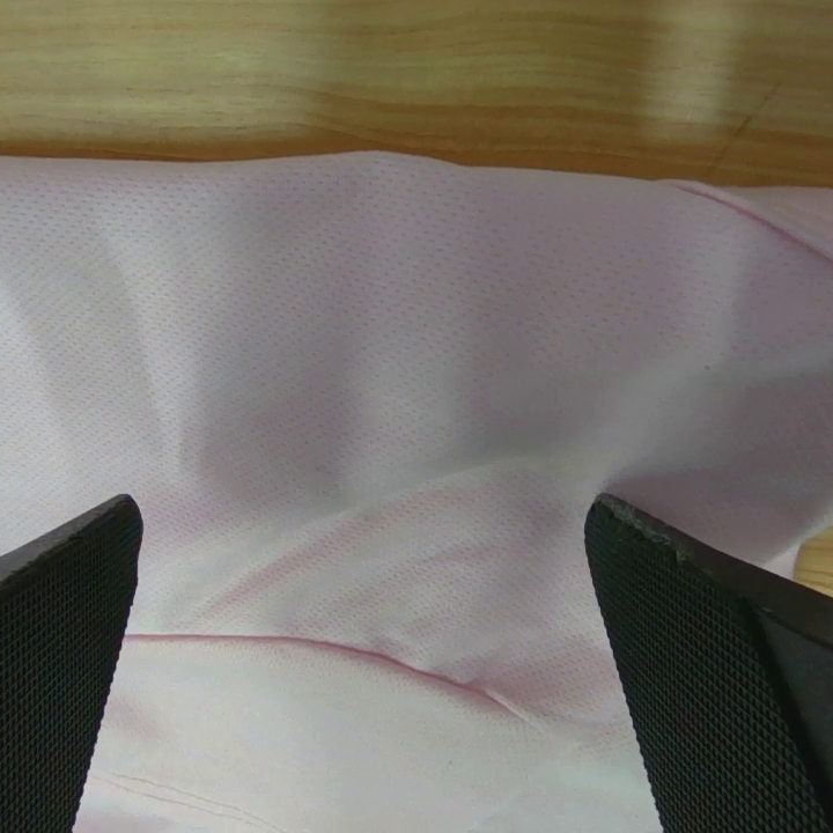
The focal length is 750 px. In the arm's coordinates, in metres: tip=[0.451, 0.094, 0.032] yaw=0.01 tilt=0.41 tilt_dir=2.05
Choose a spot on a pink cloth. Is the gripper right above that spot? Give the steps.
Pink cloth: pixel (356, 351)
Spot straight below the gripper: (371, 488)
Gap right in the picture ≈ -0.003 m
Gap up in the picture ≈ 0.030 m
Picture right, in the arm's axes = (cos(yaw), sin(yaw)) = (cos(0.01), sin(0.01)) = (1.000, 0.010)
Picture up, in the arm's axes = (-sin(yaw), cos(yaw)) = (-0.010, 1.000)
Move = gap right × picture right + gap up × picture up = -0.003 × (1.000, 0.010) + 0.030 × (-0.010, 1.000) = (-0.003, 0.030) m
Goal = tip + move = (0.451, 0.094) + (-0.003, 0.030) = (0.448, 0.124) m
Distance to move = √((-0.003)² + 0.030²) = 0.030 m
Lined up (within 0.02 m)? 0.030 ≥ 0.02, so no
